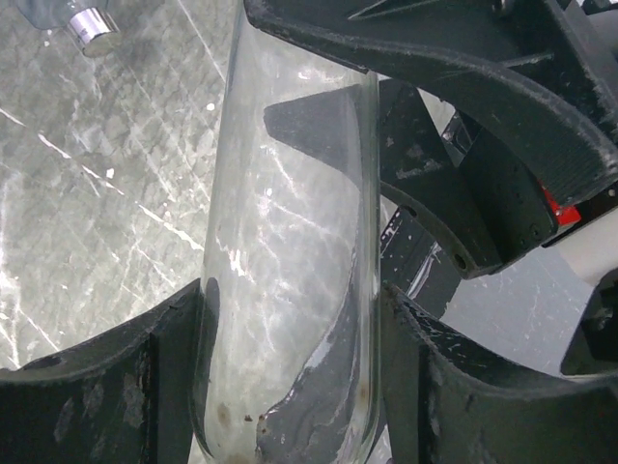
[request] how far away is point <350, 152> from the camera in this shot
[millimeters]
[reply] The camera is 152 millimeters from point <350, 152>.
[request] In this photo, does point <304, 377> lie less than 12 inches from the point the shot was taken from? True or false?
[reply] true
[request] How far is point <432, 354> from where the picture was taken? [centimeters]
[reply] Point <432, 354> sits about 8.1 centimeters away.
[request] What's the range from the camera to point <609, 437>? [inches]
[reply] It's about 1.4 inches away.
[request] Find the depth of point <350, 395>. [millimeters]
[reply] Its depth is about 131 millimeters.
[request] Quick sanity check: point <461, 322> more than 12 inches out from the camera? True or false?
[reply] true
